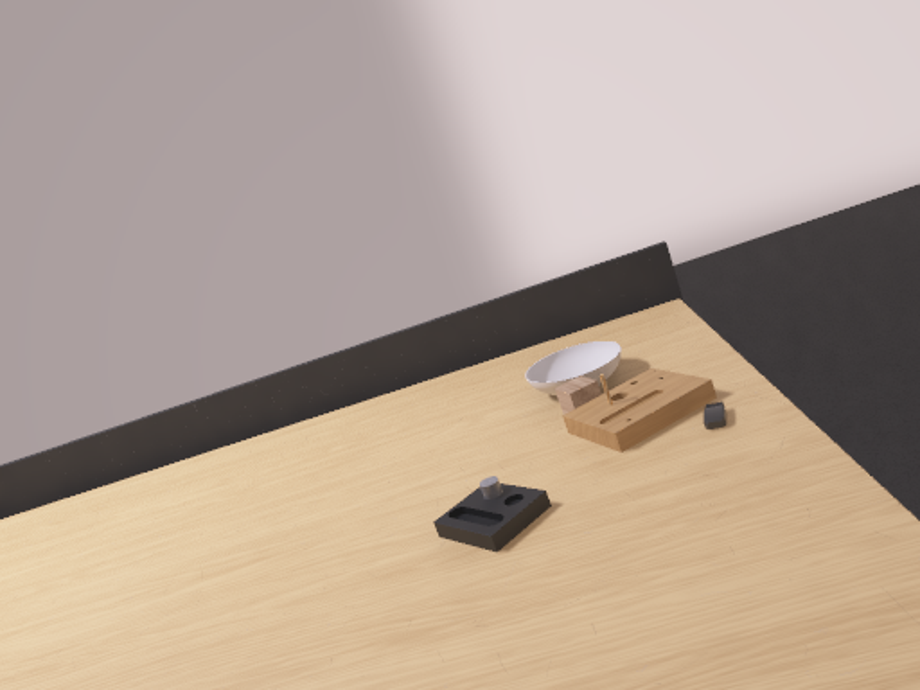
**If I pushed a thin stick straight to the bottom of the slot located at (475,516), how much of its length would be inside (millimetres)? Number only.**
9

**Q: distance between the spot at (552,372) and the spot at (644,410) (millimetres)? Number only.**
293

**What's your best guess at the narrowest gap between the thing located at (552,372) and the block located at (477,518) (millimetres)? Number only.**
236

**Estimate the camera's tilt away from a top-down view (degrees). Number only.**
76

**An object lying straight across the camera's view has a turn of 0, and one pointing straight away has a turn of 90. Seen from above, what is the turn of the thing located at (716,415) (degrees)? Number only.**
71

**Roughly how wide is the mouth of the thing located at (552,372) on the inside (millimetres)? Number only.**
146

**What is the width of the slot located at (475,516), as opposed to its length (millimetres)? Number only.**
23

